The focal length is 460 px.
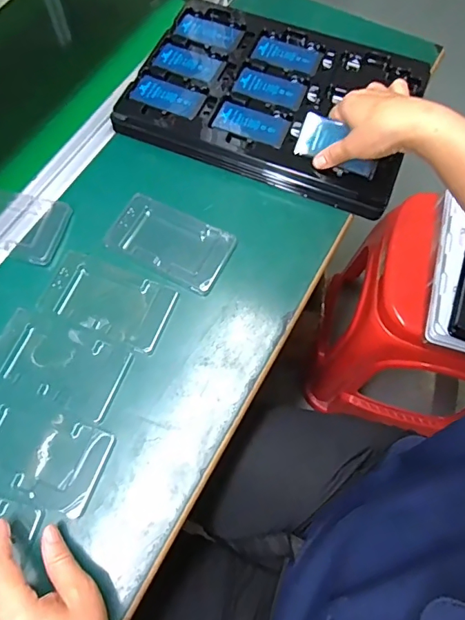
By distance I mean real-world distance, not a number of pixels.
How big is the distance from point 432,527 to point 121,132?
19.69 inches

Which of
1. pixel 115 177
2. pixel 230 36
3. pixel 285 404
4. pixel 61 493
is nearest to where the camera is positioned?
pixel 61 493

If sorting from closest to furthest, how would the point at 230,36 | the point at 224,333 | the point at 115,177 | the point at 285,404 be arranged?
the point at 224,333 → the point at 115,177 → the point at 230,36 → the point at 285,404

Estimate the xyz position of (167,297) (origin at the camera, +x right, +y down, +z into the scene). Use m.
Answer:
(-0.067, -0.013, 0.470)

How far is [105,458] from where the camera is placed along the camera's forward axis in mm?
415

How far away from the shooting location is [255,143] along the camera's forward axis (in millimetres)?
522

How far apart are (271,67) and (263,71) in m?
0.01

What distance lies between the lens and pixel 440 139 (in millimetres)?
395

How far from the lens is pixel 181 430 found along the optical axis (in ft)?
1.38

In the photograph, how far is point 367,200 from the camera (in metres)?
0.50

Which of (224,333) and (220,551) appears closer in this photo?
(224,333)

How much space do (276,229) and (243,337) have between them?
13.3cm

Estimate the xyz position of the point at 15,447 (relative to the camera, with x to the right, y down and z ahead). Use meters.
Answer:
(-0.195, 0.123, 0.412)

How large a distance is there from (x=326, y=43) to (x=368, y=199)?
23.7 centimetres

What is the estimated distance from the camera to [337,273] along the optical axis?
1.17 m

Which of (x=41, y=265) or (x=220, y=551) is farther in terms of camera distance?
(x=220, y=551)

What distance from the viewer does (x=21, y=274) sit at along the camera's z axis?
469 millimetres

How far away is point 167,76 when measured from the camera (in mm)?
551

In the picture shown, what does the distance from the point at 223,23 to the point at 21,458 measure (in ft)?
1.85

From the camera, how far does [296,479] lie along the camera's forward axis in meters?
0.52

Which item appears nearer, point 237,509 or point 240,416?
point 240,416

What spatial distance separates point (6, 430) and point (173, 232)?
25.3cm

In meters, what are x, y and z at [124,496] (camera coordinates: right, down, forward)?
(-0.095, 0.162, 0.407)
